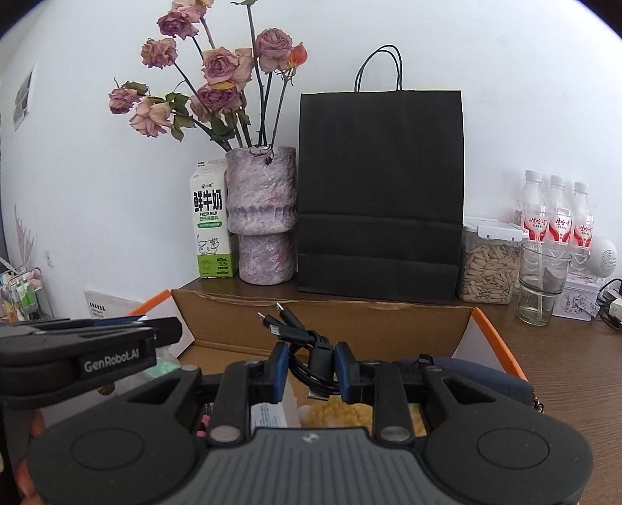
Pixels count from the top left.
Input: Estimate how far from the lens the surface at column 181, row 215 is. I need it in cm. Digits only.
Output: 65.5
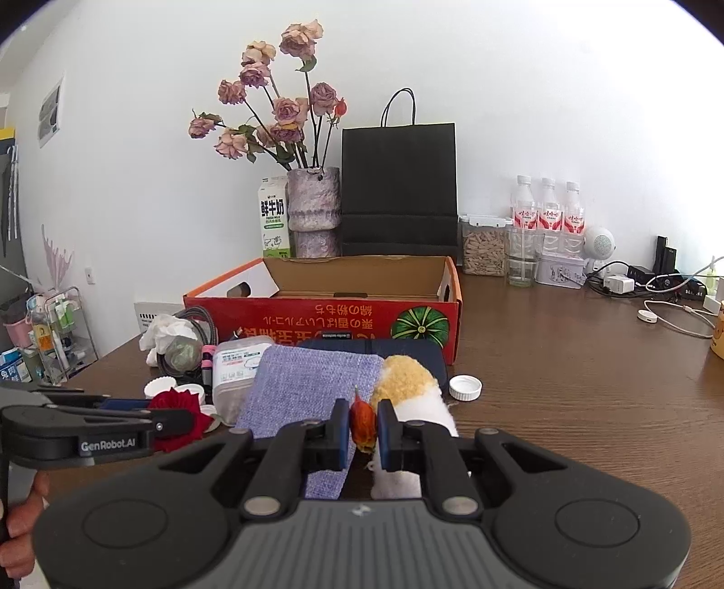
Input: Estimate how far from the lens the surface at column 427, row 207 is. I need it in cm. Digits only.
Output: 66.1
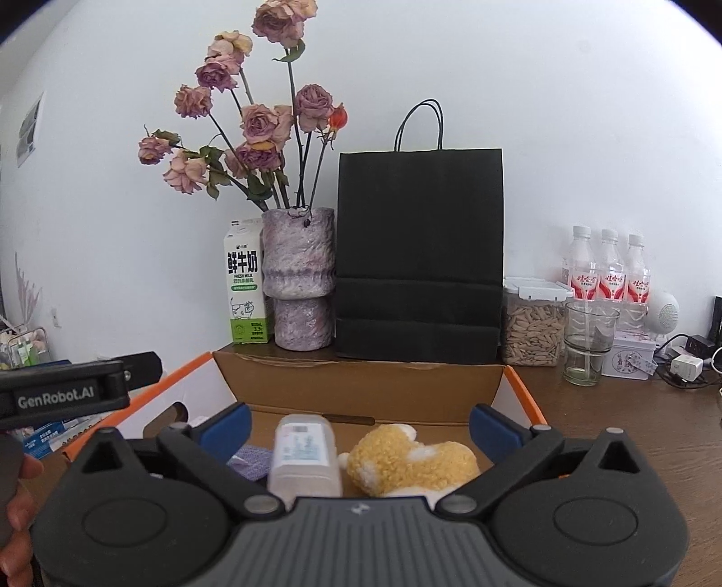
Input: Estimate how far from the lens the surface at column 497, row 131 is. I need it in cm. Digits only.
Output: 48.4
